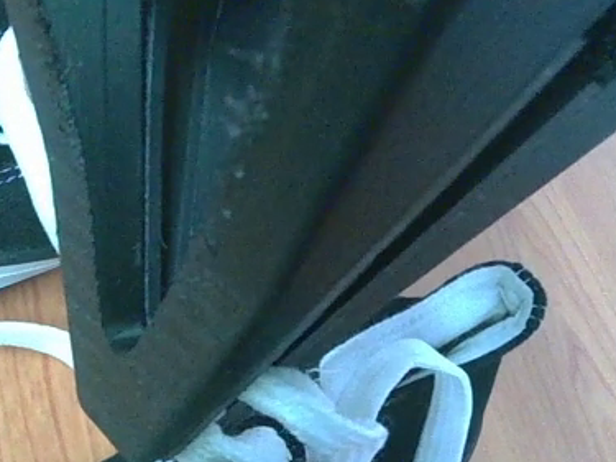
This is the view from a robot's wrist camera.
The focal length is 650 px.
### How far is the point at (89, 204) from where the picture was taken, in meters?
0.069 metres

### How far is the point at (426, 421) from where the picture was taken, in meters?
0.164 metres

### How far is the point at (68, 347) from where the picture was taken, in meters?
0.165 metres

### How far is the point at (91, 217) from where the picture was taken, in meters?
0.069 metres

